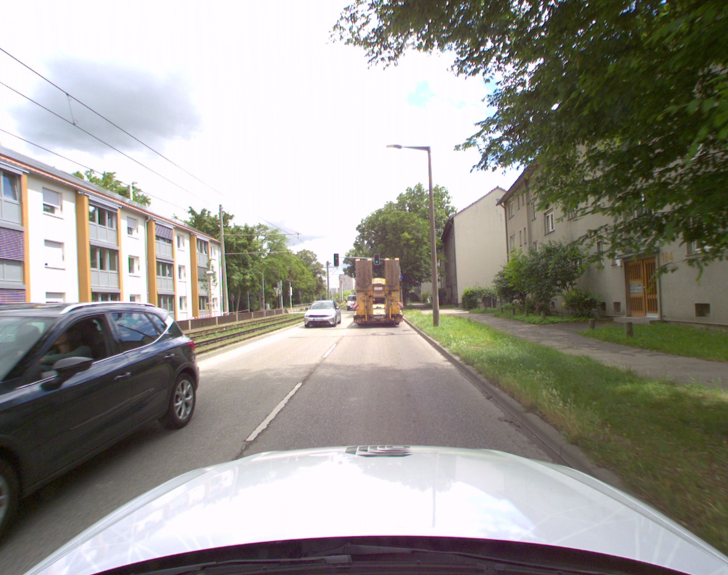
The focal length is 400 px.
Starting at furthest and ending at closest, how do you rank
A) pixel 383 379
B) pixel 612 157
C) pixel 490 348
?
pixel 490 348, pixel 383 379, pixel 612 157

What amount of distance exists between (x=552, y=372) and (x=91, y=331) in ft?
19.9

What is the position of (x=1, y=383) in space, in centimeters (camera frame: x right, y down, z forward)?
(-239, 63, 266)

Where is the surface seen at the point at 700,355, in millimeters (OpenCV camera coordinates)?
(6577, 1312, 7565)

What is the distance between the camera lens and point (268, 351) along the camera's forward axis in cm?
1178

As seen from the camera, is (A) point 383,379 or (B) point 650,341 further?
(B) point 650,341

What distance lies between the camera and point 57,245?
21.5 metres

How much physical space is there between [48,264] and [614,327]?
25518 millimetres

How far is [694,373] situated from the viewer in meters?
6.17

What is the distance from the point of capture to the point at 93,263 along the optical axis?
76.5ft

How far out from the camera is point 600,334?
1099cm

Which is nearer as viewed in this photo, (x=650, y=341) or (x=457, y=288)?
(x=650, y=341)

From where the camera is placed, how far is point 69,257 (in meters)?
22.0

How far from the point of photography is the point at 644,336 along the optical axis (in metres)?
9.64

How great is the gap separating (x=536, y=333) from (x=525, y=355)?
5418 mm

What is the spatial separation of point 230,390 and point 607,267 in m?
15.5

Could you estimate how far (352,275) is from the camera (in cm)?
5063

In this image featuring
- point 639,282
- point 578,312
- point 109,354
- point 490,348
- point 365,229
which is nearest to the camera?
point 109,354

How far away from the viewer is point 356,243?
53844 millimetres

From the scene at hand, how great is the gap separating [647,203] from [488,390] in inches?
147

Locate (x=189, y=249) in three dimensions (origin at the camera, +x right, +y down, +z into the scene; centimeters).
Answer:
(-1533, -331, 3551)

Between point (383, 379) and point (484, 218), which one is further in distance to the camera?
point (484, 218)

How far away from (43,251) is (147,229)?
902 centimetres
